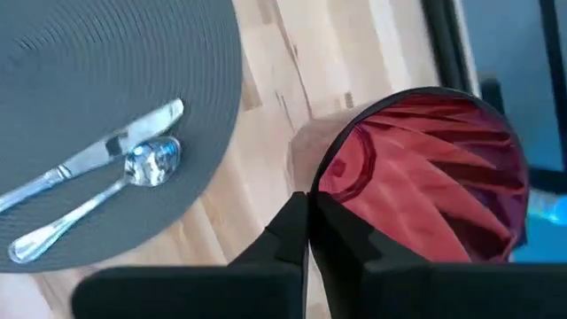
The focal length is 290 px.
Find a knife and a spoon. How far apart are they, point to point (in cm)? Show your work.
Knife: at (152, 124), depth ≈ 25.1 cm
Spoon: at (152, 159), depth ≈ 23.9 cm
Gap across the image ≈ 3.2 cm
Depth gap = 25.1 - 23.9 = 1.2 cm
Total distance = sqrt(gap across the image^2 + depth gap^2) = sqrt(3.2^2 + 1.2^2) = 3.4 cm
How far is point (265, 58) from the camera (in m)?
0.263
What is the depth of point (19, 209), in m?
0.245
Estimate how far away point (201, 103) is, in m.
0.259
